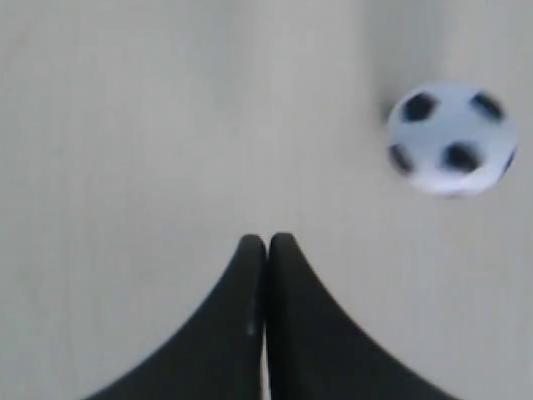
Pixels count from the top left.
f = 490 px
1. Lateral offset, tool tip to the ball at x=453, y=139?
For the ball at x=453, y=139: 2.4 inches right.
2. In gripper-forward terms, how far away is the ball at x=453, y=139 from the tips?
Something like 2.0 inches.
